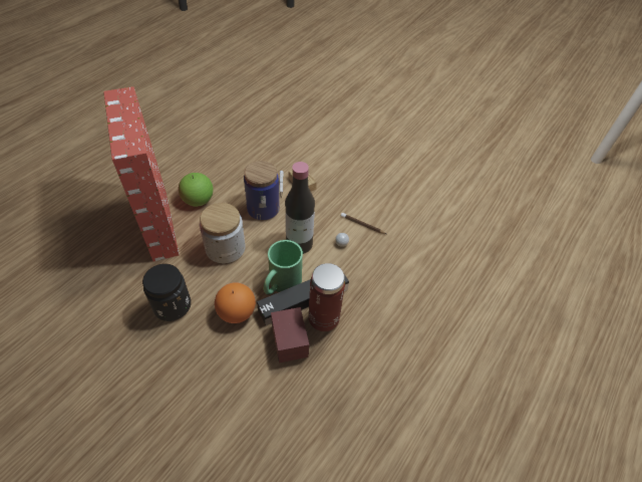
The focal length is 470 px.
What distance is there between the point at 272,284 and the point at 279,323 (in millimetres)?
119

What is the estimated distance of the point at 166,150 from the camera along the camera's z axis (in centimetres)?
121.9

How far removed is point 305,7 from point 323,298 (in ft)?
4.30

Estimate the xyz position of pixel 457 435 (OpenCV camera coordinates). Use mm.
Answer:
(236, 335, 812)

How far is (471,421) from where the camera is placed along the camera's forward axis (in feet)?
2.71

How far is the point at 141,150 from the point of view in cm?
79.1

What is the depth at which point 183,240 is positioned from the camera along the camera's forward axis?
1.04 metres

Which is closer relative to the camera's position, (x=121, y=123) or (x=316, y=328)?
(x=121, y=123)

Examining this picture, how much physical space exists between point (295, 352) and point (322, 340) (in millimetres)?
71

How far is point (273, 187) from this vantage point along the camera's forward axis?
1014 mm

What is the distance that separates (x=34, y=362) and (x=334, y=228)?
0.65 meters

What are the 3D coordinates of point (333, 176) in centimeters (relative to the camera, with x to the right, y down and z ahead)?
(3.2, -16.3, 118.8)

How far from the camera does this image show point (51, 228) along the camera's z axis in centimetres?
104.6

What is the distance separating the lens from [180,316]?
914 mm

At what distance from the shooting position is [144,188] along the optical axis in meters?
0.84

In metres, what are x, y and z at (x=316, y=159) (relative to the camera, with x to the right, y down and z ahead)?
(-0.012, -0.212, 1.224)

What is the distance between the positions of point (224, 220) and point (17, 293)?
0.44 meters

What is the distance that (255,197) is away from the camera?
3.357 feet

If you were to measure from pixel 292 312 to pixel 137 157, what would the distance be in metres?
0.39

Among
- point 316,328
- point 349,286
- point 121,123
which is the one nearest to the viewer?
point 121,123

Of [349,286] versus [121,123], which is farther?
[349,286]

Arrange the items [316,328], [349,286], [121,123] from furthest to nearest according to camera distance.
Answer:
[349,286]
[316,328]
[121,123]
